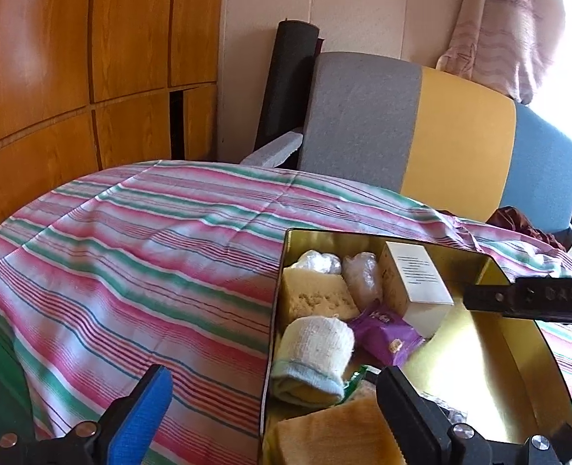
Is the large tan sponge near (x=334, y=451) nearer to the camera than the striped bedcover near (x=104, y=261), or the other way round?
large tan sponge
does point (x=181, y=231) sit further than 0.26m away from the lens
yep
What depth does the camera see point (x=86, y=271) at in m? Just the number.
0.304
